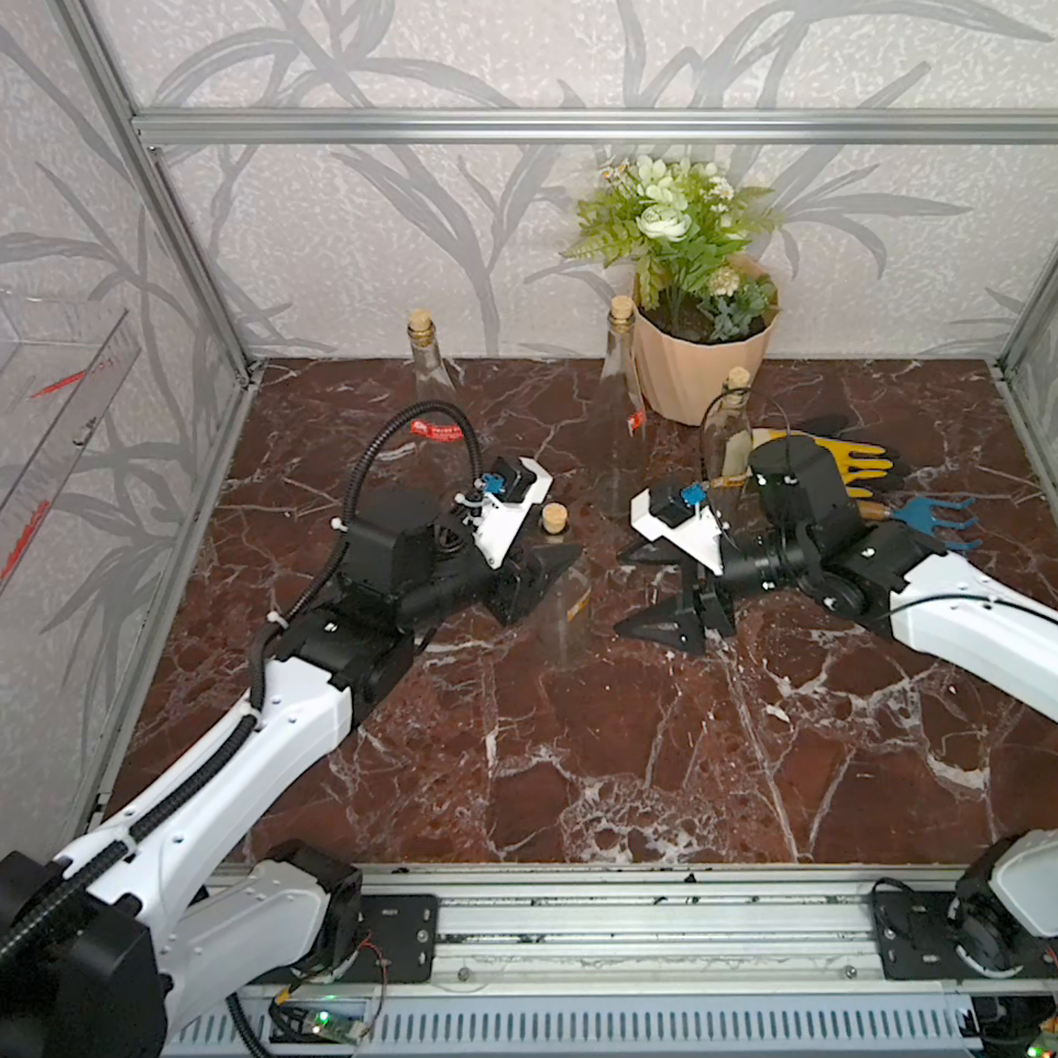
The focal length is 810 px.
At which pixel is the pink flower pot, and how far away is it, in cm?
(682, 379), 105.7 cm
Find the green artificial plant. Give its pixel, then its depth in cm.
(687, 231), 96.4 cm
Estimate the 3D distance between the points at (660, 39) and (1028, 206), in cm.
55.0
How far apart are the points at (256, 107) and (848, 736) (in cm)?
98.4
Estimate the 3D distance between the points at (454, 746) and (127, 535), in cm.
48.8
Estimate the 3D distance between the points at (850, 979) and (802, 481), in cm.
47.5
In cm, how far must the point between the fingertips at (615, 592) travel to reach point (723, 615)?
11.1
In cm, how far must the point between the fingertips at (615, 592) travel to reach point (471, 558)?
14.3
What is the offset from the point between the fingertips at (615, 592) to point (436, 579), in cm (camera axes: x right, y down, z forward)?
-14.9, -2.7, -8.1
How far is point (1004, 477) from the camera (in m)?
1.093
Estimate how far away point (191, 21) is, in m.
0.887
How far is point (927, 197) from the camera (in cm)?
106.8
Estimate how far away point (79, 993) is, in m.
0.387
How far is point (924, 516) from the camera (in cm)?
105.6
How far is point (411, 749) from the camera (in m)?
0.864
